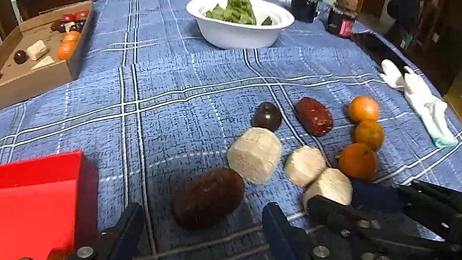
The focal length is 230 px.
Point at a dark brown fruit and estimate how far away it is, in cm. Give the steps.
Position in the image: (215, 192)
Endpoints: (177, 223), (239, 175)
Size in pixels = √((239 - 177)² + (223 - 175)²) = 78 px
True size ≈ 5.1 cm
Distance = focal length × true size / size in pixels = 230 × 5.1 / 78 = 15.0 cm
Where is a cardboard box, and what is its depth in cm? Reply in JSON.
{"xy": [19, 84], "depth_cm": 21.4}
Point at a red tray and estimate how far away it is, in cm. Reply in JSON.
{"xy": [51, 218], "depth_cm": 14.5}
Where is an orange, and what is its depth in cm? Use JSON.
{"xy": [357, 158], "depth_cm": 15.2}
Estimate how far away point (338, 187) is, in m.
0.140
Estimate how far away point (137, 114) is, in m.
0.216
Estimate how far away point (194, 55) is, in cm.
26.2
